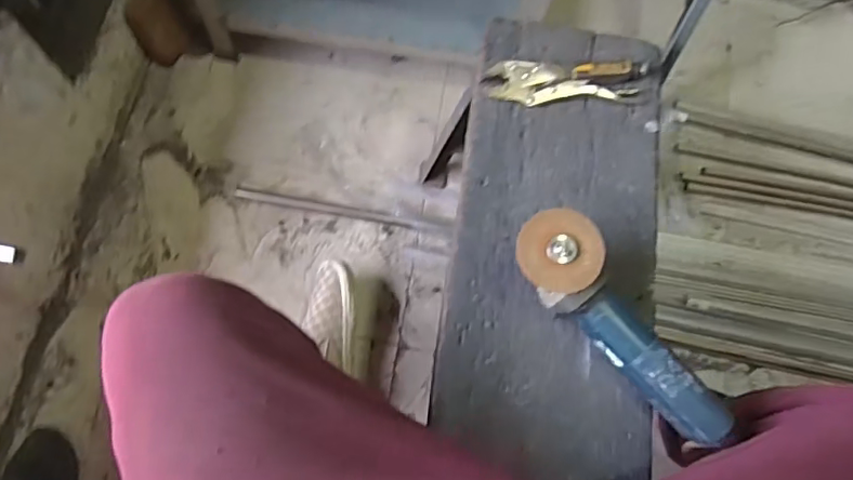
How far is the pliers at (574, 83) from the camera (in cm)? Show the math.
Edges: (483, 86), (638, 88)
True size across the view ≈ 20.6 cm
Size in the image = √((638 − 483)² + (88 − 86)²) = 155 px
Focal length ≈ 600 px
Distance = focal length × true size ÷ size in the image = 600 × 20.6 ÷ 155 = 79.7 cm
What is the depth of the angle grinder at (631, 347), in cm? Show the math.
Edges: (538, 211), (710, 448)
True size across the view ≈ 31.9 cm
Size in the image = √((710 − 538)² + (448 − 211)²) = 293 px
Distance = focal length × true size ÷ size in the image = 600 × 31.9 ÷ 293 = 65.3 cm
